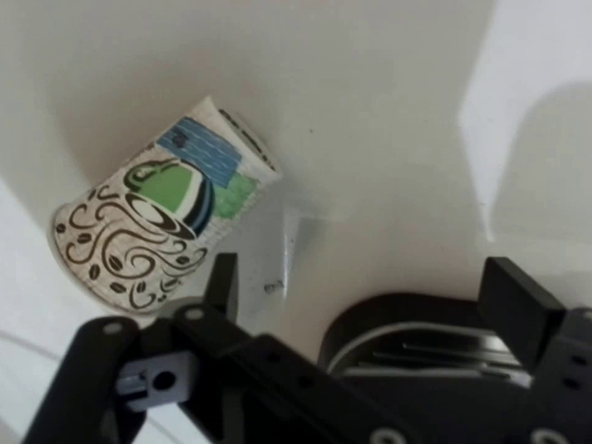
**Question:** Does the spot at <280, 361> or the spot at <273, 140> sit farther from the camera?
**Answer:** The spot at <273, 140>

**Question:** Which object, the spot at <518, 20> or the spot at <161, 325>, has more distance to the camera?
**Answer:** The spot at <518, 20>

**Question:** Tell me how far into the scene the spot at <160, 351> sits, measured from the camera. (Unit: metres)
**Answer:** Approximately 0.109 m

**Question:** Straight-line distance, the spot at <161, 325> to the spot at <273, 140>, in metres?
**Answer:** Approximately 0.189 m

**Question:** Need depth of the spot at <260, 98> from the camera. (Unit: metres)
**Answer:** Approximately 0.274 m

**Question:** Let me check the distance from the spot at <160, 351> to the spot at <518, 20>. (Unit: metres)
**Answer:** Approximately 0.256 m

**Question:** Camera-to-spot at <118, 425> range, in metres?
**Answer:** Approximately 0.090 m

